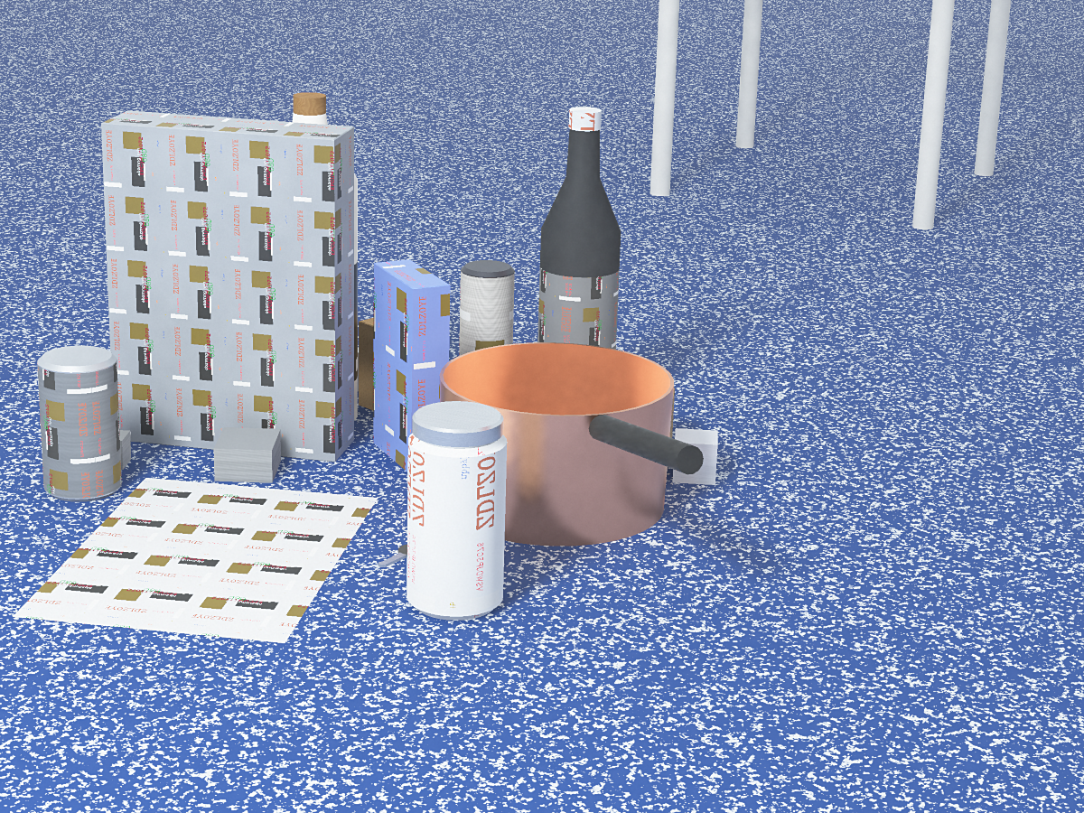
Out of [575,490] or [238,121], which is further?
[238,121]

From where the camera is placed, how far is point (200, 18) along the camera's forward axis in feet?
14.256

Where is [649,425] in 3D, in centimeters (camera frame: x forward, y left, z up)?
(170.3, -8.9, -1.5)

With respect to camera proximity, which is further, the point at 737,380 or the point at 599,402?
the point at 737,380

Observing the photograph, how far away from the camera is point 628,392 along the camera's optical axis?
183.5cm

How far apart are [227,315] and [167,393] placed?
9.9cm

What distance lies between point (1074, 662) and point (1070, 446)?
1.594 ft

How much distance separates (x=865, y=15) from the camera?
4.675 metres

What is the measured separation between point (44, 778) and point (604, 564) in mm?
522

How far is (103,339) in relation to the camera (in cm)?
220.3

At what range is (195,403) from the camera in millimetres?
1881

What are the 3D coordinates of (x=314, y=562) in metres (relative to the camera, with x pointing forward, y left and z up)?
(1.656, 0.183, -0.125)

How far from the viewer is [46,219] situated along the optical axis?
268.3 centimetres

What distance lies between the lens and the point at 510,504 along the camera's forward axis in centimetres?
169.7

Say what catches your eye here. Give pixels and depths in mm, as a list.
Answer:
- bottle (580, 247): 1920 mm

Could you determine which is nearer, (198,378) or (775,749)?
(775,749)

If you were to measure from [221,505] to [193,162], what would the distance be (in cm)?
30.4

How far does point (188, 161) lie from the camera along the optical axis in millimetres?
1808
